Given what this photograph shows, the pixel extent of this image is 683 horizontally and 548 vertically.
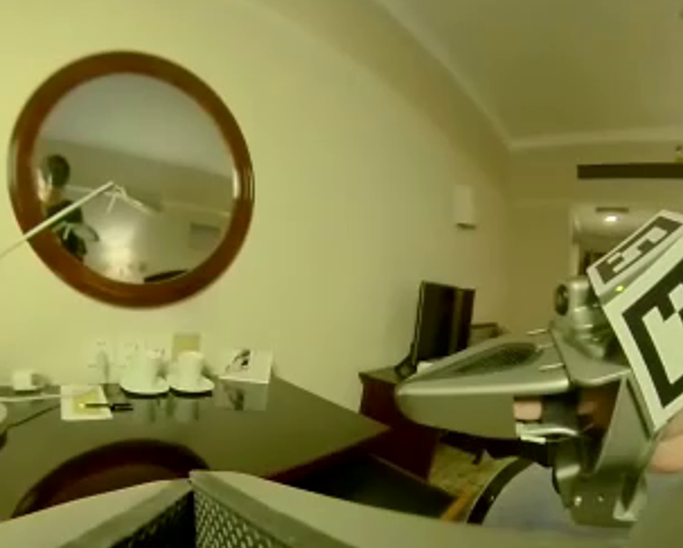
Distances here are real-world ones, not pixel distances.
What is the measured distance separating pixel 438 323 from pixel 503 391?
1924 millimetres

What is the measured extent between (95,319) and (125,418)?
330 millimetres

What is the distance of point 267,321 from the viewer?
1.280 meters

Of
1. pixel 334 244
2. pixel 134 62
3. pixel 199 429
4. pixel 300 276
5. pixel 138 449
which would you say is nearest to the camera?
pixel 138 449

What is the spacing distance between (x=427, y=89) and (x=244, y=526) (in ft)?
8.910

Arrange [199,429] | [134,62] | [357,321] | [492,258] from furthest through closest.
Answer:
[492,258]
[357,321]
[134,62]
[199,429]

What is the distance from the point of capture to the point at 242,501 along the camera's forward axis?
0.257 feet

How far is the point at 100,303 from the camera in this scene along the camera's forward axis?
2.566 ft

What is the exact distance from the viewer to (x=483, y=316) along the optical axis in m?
3.331

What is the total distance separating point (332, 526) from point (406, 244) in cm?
206.9

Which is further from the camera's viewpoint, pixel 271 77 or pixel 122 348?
pixel 271 77

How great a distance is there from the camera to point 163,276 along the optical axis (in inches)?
36.80

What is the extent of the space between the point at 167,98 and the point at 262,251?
24.84 inches

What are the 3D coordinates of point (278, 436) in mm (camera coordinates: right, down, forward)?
(-127, 381, 749)

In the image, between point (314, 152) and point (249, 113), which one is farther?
point (314, 152)

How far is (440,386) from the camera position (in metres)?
0.208

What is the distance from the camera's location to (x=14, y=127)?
57.3cm

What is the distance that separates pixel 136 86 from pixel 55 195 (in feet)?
1.433

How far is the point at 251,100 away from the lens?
1206mm

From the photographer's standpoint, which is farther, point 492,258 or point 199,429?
point 492,258

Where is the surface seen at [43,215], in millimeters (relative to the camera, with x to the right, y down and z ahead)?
(-739, -179, 644)

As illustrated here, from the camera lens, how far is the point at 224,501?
77 mm

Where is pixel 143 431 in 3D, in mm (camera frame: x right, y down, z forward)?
(-401, 346, 592)
